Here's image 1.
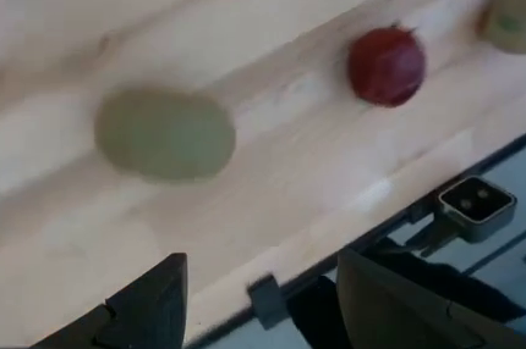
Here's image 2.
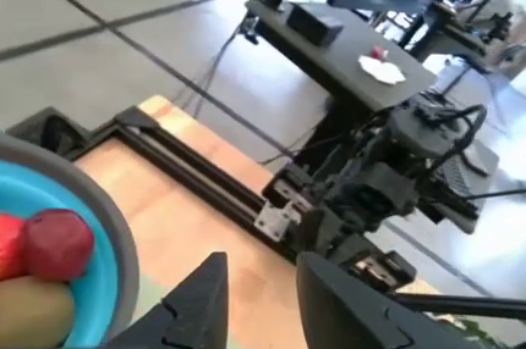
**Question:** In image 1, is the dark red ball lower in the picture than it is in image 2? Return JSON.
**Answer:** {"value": "no"}

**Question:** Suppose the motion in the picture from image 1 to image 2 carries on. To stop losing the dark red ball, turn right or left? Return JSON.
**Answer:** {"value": "left"}

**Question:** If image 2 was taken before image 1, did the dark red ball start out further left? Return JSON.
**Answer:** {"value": "yes"}

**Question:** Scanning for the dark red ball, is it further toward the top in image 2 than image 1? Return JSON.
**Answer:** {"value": "no"}

